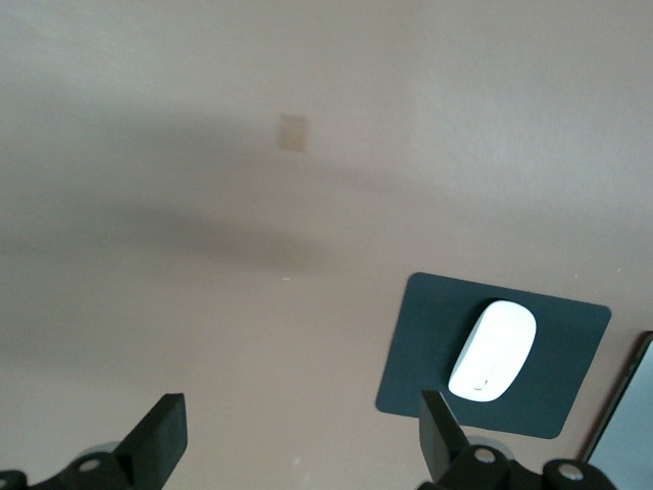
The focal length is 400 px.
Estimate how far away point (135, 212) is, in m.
0.362
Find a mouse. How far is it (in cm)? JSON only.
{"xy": [495, 350], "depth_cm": 37.5}
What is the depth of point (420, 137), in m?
0.339
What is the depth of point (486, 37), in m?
0.315
